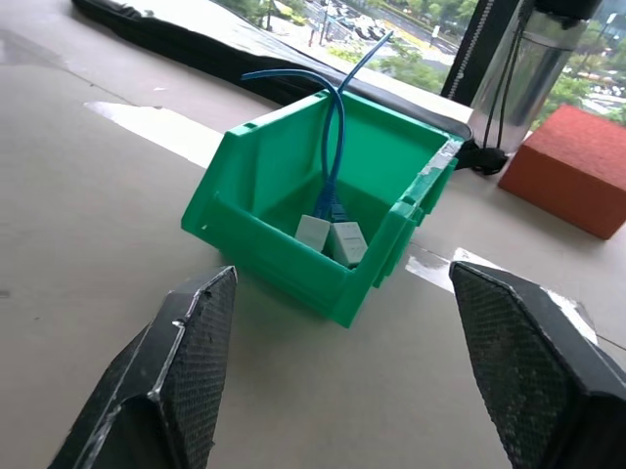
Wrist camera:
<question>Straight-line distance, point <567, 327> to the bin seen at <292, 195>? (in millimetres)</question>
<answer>Straight line: 259 millimeters.</answer>
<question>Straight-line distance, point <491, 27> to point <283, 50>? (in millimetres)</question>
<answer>My estimate is 444 millimeters.</answer>
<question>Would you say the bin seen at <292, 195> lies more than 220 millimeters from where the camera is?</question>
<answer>Yes.</answer>
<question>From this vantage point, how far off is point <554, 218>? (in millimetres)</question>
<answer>It's 404 millimeters away.</answer>
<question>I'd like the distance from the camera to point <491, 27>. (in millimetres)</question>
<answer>Roughly 717 millimeters.</answer>
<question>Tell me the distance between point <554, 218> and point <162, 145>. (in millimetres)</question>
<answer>That's roughly 403 millimeters.</answer>
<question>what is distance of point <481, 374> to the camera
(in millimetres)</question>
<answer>86 millimeters.</answer>
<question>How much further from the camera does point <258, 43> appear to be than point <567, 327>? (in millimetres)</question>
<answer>462 millimeters.</answer>
